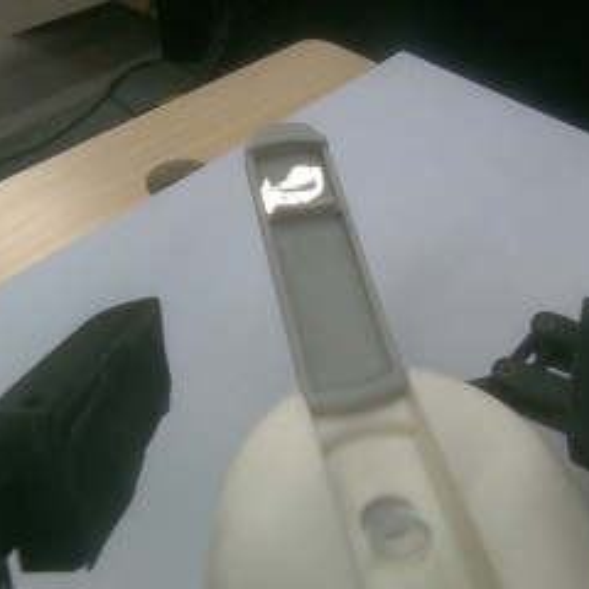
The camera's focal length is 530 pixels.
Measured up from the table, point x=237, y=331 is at 0.0 centimetres.
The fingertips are 13.3 centimetres off the table.
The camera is 22.4 centimetres above the table.
